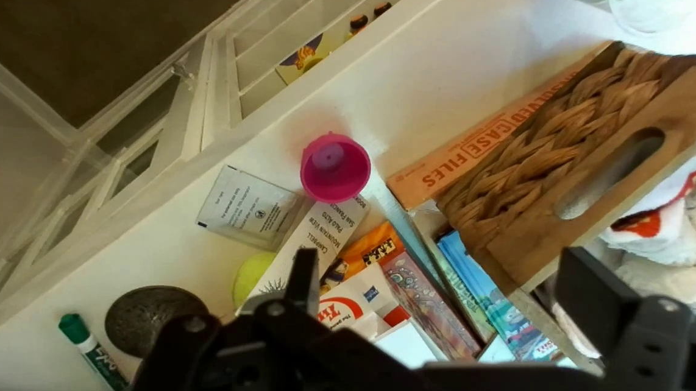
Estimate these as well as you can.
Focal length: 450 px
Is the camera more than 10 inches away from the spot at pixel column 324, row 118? yep
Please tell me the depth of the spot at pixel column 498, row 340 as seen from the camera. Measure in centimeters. around 48.1 centimeters
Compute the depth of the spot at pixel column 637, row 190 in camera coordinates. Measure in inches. around 9.9 inches
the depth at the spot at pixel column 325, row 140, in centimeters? around 36.5 centimeters
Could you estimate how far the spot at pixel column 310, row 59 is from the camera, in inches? around 28.3 inches
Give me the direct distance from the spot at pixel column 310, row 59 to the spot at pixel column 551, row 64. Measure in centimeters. around 41.2 centimeters
